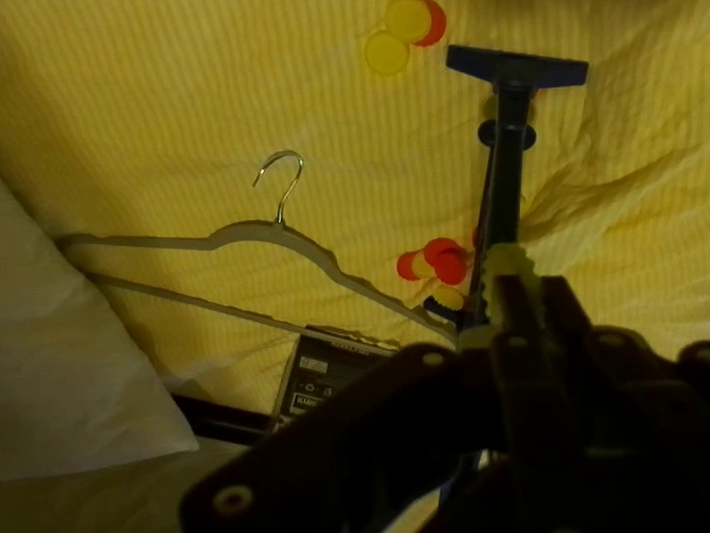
the yellow disc @ x=384, y=48 camera distance ... 42 cm.
the yellow disc @ x=384, y=48 measured width ... 3 cm.
